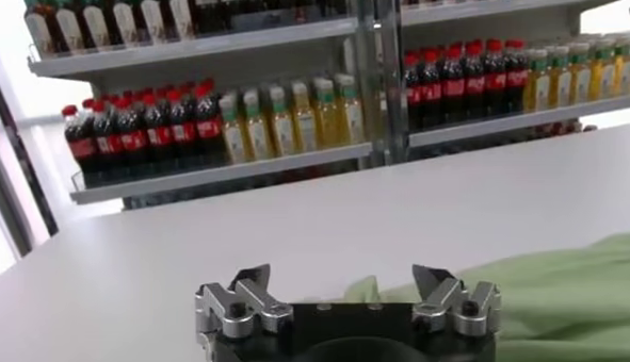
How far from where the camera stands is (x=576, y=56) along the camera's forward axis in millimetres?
1099

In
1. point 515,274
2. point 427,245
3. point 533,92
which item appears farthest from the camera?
point 533,92

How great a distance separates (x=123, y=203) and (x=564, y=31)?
1.96 m

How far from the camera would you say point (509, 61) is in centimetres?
108.0

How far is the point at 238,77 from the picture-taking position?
130.9cm

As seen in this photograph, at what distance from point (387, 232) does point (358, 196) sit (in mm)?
119

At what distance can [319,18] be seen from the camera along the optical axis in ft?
3.30

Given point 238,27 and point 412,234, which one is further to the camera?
point 238,27

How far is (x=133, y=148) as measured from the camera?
1.01 m

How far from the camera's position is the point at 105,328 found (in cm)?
30.7

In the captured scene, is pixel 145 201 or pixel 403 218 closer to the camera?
pixel 403 218

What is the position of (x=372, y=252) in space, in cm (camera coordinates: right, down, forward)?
(6.0, 7.4, 36.2)

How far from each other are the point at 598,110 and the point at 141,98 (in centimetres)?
146.2

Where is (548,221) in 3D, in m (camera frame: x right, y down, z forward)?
(0.247, 0.043, 0.365)

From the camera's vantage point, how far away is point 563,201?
40.2 centimetres

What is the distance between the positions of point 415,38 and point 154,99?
0.96 m

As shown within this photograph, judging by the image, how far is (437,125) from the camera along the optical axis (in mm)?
1109
